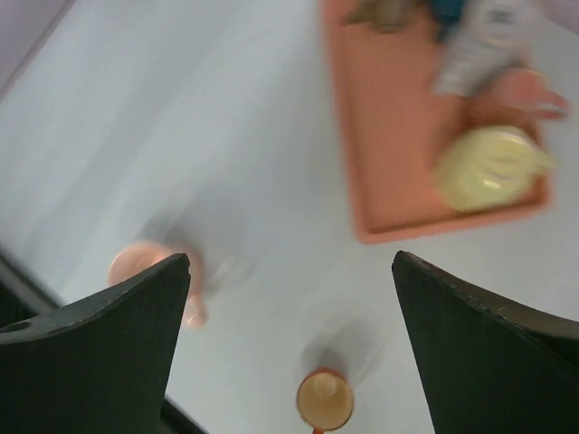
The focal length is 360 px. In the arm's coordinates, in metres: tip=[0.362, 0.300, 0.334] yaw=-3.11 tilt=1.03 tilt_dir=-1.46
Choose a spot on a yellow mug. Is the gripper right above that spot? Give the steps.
Yellow mug: at (488, 166)
Going straight down, the gripper lands at: (330, 265)
Gap right in the picture ≈ 0.155 m
Gap up in the picture ≈ 0.087 m
Picture right, in the arm's axes = (cos(yaw), sin(yaw)) = (cos(-3.11), sin(-3.11)) = (-1.000, -0.032)
Picture up, in the arm's axes = (-sin(yaw), cos(yaw)) = (0.032, -1.000)
Move = gap right × picture right + gap up × picture up = 0.155 × (-1.000, -0.032) + 0.087 × (0.032, -1.000) = (-0.152, -0.092) m
Target = tip + move = (0.362, 0.300) + (-0.152, -0.092) = (0.210, 0.208) m
Length of the move = √((-0.152)² + (-0.092)²) = 0.178 m
Lined up (within 0.02 m)? 0.178 ≥ 0.02, so no
